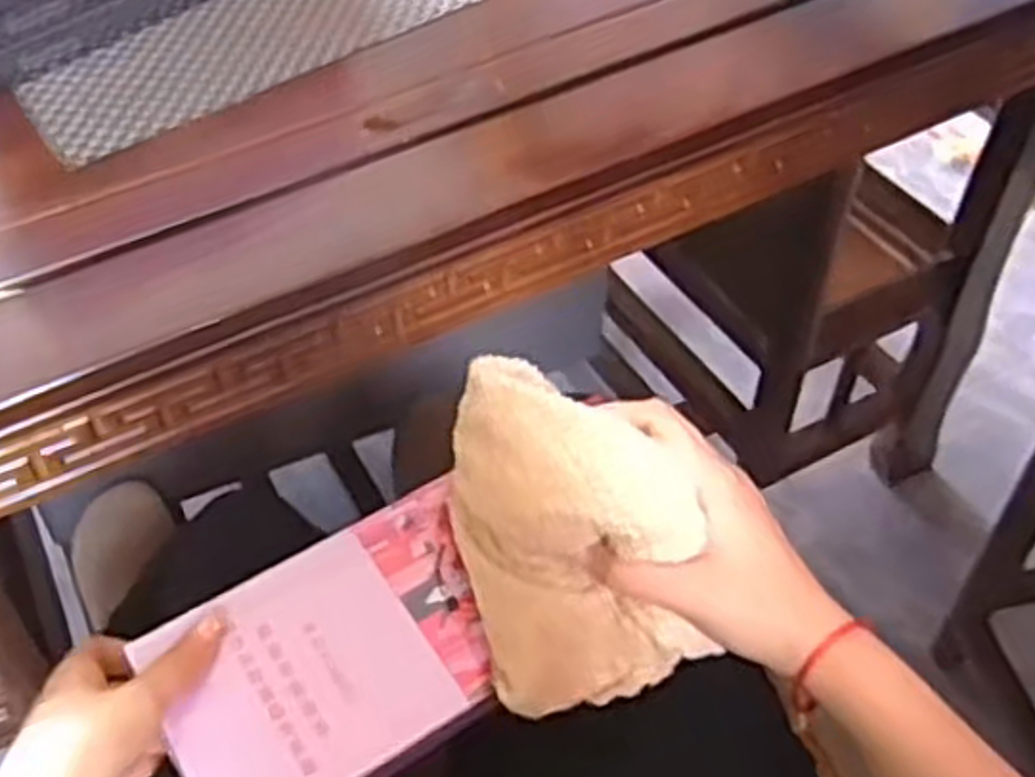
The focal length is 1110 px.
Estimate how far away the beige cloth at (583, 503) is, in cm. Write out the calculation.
Edge pixels: (528, 362), (528, 719)
Real size ≈ 15.7 cm
Size in the image = 719 − 362 = 357 px
Distance from the camera = focal length × real size ÷ size in the image = 1110 × 15.7 ÷ 357 = 48.8 cm
